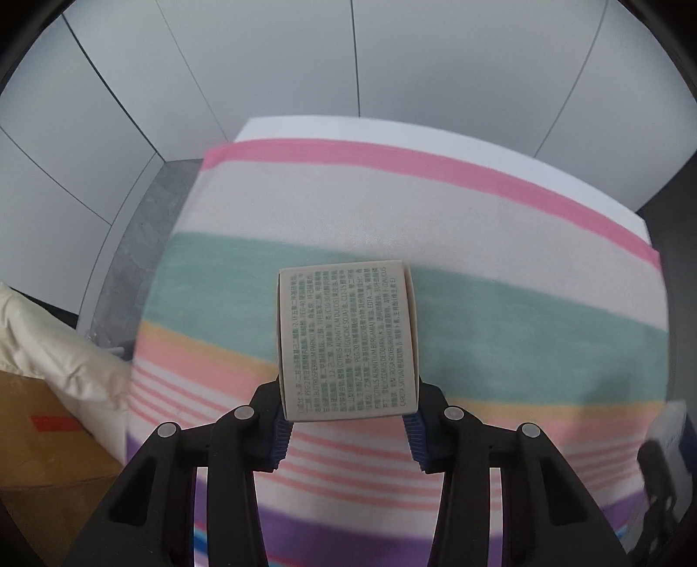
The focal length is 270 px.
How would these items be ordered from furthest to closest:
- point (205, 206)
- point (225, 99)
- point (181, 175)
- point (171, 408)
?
point (181, 175), point (225, 99), point (205, 206), point (171, 408)

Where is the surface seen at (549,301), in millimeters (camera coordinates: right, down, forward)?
(155, 5, 162)

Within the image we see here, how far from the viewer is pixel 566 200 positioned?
186 mm

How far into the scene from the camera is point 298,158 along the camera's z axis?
0.704 ft

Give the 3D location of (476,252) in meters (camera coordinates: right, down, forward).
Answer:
(0.095, -0.031, 0.177)

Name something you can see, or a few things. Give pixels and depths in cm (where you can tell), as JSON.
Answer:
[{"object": "beige printed carton", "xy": [346, 343], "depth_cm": 8.3}, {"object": "cream chair cushion", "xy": [48, 345]}, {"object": "striped cloth", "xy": [392, 218], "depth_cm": 18.9}, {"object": "cardboard box", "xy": [39, 441]}]

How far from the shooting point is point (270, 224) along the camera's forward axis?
0.196 meters

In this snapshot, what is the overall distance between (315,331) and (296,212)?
138mm

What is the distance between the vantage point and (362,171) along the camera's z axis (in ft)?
0.670

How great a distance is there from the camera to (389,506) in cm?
13.3

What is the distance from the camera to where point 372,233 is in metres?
0.187

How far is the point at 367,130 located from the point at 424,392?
0.232m

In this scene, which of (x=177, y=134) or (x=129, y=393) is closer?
(x=129, y=393)

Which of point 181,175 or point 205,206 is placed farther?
point 181,175

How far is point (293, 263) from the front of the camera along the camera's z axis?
0.185m

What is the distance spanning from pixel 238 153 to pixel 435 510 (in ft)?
1.131

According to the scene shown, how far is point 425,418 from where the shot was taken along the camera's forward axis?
0.076 m

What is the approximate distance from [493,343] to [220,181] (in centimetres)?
26.4
